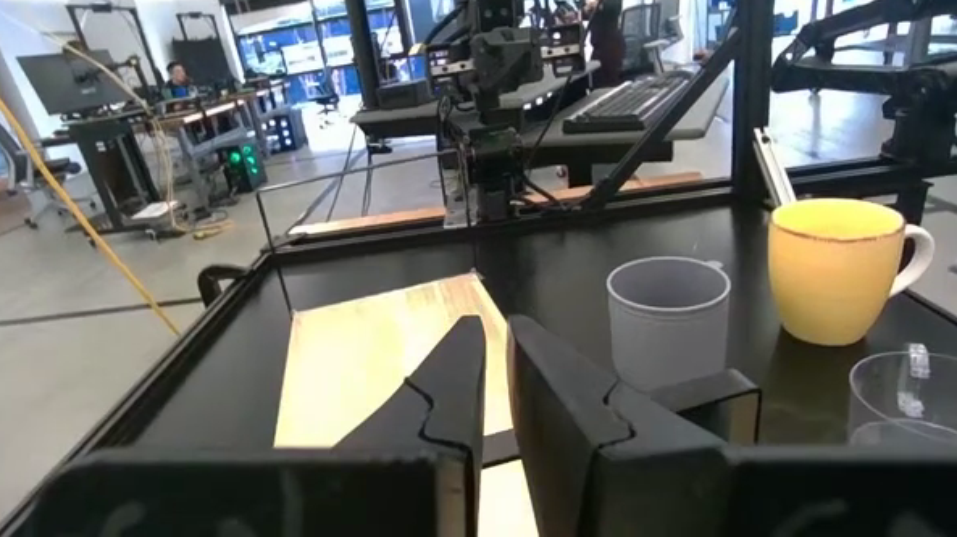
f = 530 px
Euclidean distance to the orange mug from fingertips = 391 mm
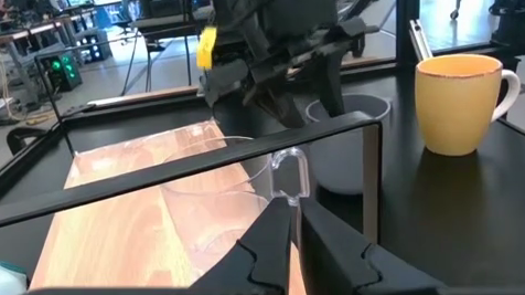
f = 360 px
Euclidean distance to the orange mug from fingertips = 343 mm
